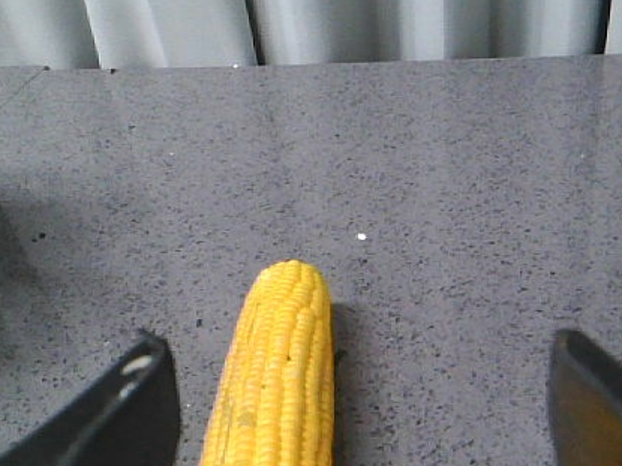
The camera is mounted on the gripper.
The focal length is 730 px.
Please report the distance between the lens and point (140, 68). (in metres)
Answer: Roughly 0.69 m.
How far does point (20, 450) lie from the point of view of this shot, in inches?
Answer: Roughly 3 in.
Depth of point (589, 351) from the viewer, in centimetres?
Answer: Roughly 10 cm.
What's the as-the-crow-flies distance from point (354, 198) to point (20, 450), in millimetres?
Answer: Roughly 398 mm.
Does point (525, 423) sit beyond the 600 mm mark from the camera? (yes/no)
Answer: No.
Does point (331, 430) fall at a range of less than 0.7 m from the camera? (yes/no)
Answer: Yes.
